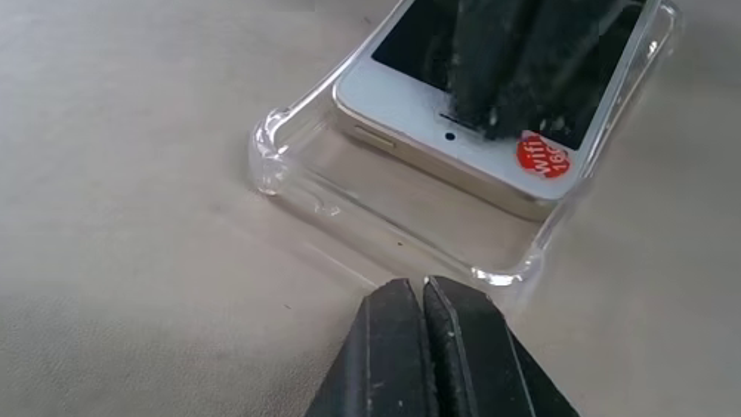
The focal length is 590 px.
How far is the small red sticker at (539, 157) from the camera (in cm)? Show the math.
Real span ≈ 1.1 cm
Endpoints: (518, 143), (563, 173)
Span in the image = √((563 − 518)² + (173 − 143)²) = 54 px
Distance = focal length × real span / span in the image = 590 × 1.1 / 54 = 12.0 cm
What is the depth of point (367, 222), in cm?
11.2
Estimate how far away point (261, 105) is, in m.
0.130
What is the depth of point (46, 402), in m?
0.093
